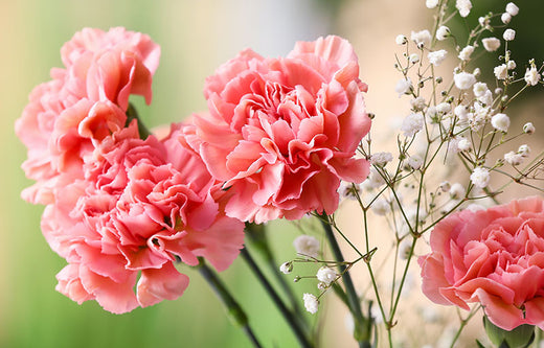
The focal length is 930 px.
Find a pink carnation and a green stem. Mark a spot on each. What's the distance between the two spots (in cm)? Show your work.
Pink carnation: pixel (138, 223), depth ≈ 30.2 cm
Green stem: pixel (348, 287), depth ≈ 31.6 cm
Offset across the image ≈ 7.3 cm
Depth offset = 31.6 - 30.2 = 1.4 cm
Straight-line distance = √(offset across the image² + depth offset²) = √(7.3² + 1.4²) = 7.4 cm
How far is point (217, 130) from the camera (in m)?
0.30
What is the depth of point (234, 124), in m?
0.30
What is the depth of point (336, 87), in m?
0.29
